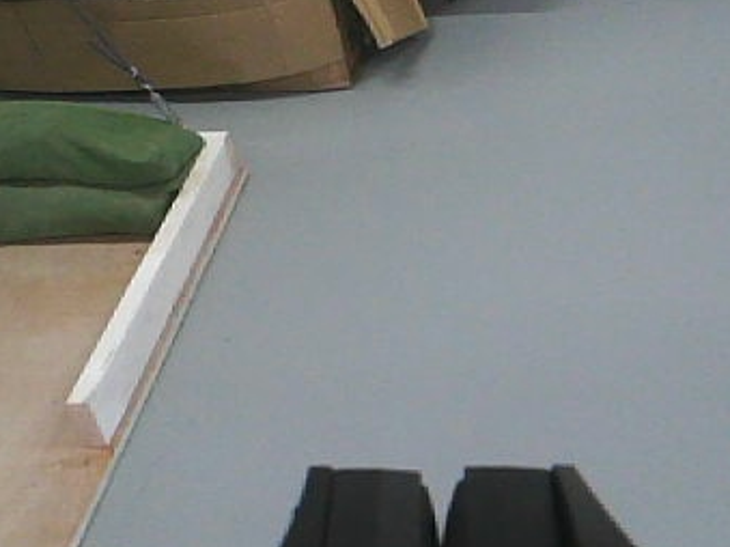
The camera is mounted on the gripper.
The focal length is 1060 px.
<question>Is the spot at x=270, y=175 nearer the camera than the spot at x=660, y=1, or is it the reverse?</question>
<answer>spot at x=270, y=175</answer>
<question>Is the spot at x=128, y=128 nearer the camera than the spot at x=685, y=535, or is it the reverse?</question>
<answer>spot at x=685, y=535</answer>
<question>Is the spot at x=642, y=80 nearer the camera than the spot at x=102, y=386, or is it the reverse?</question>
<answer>spot at x=102, y=386</answer>
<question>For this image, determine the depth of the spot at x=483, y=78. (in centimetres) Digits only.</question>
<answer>211</answer>
